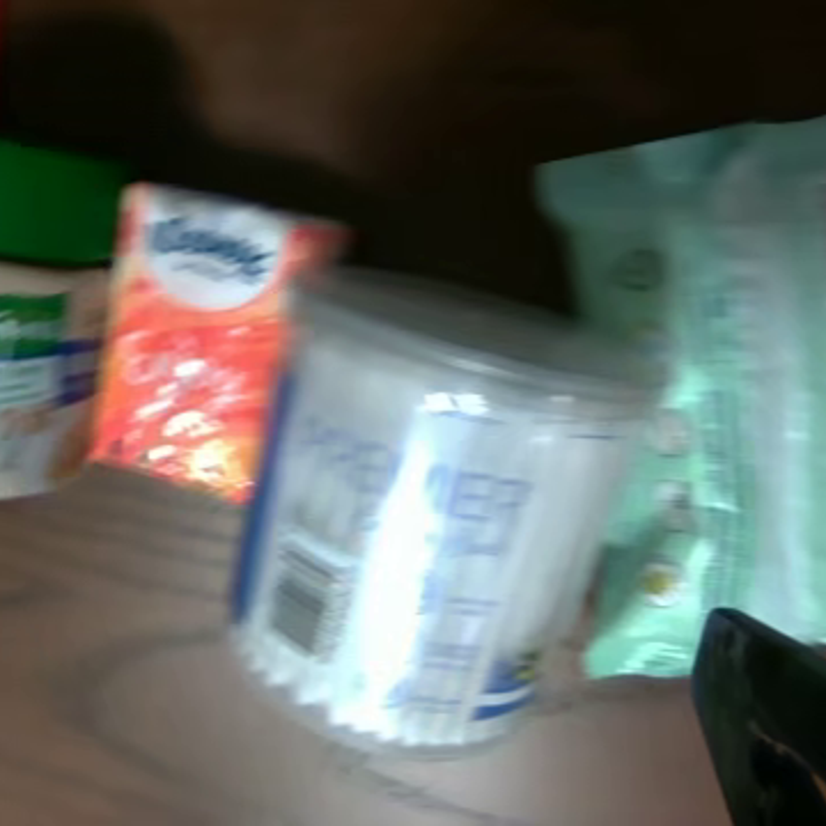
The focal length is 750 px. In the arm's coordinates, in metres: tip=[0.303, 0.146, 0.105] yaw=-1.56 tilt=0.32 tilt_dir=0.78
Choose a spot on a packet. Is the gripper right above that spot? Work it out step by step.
Packet: pixel (214, 253)
Going straight down, the gripper lands at: (359, 558)
Gap right in the picture ≈ -0.043 m
Gap up in the picture ≈ 0.053 m
Picture right, in the arm's axes = (cos(yaw), sin(yaw)) = (cos(-1.56), sin(-1.56)) = (0.011, -1.000)
Picture up, in the arm's axes = (-sin(yaw), cos(yaw)) = (1.000, 0.011)
Move = gap right × picture right + gap up × picture up = -0.043 × (0.011, -1.000) + 0.053 × (1.000, 0.011) = (0.053, 0.044) m
Target = tip + move = (0.303, 0.146) + (0.053, 0.044) = (0.356, 0.190) m
Distance to move = √(0.053² + 0.044²) = 0.069 m
Lined up (within 0.02 m)? 0.069 ≥ 0.02, so no
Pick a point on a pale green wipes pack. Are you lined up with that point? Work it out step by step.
Pale green wipes pack: pixel (769, 237)
Going straight down, the gripper lands at: (359, 558)
Gap right in the picture ≈ 0.077 m
Gap up in the picture ≈ 0.058 m
Picture right, in the arm's axes = (cos(yaw), sin(yaw)) = (cos(-1.56), sin(-1.56)) = (0.011, -1.000)
Picture up, in the arm's axes = (-sin(yaw), cos(yaw)) = (1.000, 0.011)
Move = gap right × picture right + gap up × picture up = 0.077 × (0.011, -1.000) + 0.058 × (1.000, 0.011) = (0.059, -0.076) m
Target = tip + move = (0.303, 0.146) + (0.059, -0.076) = (0.362, 0.070) m
Distance to move = √(0.059² + (-0.076)²) = 0.096 m
Lined up (within 0.02 m)? 0.096 ≥ 0.02, so no
